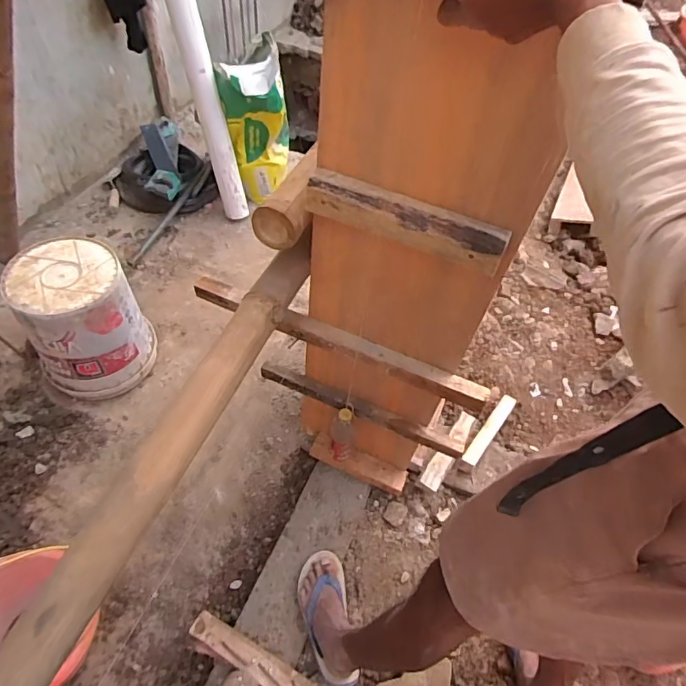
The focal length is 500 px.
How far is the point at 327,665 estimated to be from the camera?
1.021m

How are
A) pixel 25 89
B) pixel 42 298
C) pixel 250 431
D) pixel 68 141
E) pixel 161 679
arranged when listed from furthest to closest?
pixel 68 141 → pixel 25 89 → pixel 250 431 → pixel 42 298 → pixel 161 679

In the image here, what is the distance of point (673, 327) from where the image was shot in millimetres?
253

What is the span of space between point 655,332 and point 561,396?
53.84 inches

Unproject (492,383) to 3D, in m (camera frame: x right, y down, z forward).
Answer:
(0.460, 0.124, 1.527)

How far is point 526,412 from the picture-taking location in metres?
1.497

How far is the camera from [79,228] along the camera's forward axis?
187.0cm

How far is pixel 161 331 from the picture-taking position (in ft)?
5.288

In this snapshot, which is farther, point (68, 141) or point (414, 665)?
point (68, 141)

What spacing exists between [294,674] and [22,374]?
1169 millimetres

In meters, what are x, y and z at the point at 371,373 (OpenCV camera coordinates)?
(0.062, 0.066, 1.097)

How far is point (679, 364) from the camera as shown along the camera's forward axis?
0.808 ft

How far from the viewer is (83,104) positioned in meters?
1.834

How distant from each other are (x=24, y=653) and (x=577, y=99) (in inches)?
28.08

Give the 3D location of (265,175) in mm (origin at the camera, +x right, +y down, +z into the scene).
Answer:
(-298, -646, 1915)

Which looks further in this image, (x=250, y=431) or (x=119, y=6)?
(x=119, y=6)

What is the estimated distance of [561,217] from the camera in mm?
1834

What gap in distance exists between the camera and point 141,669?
111.0 centimetres

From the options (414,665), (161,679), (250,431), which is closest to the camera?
(414,665)

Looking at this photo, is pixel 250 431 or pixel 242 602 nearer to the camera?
pixel 242 602

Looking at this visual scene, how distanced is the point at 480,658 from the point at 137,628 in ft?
2.568

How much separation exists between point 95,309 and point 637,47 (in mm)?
1210

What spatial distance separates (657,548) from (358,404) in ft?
2.465
